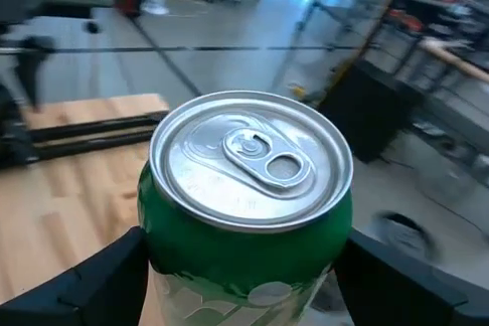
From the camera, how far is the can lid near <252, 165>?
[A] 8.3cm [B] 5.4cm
A
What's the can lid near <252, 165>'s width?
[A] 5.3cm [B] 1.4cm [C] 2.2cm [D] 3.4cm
A
